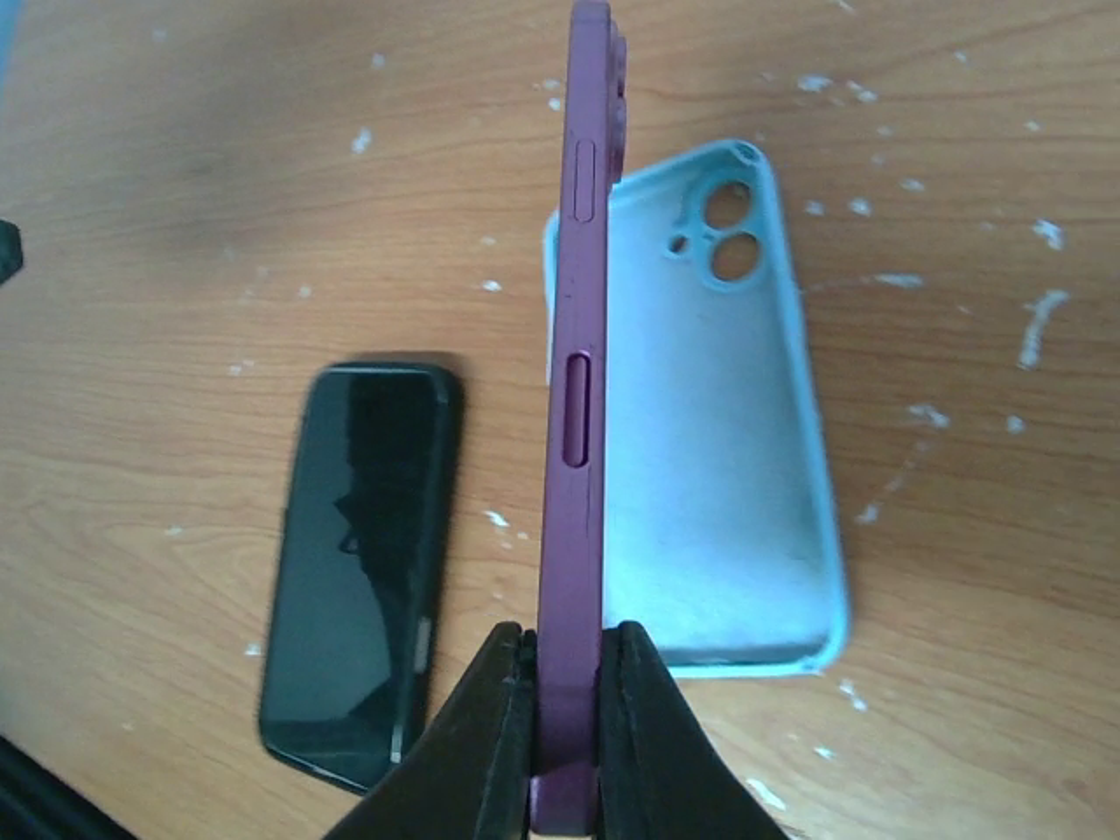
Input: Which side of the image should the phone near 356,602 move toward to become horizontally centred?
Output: right
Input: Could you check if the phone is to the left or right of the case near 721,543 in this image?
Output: left
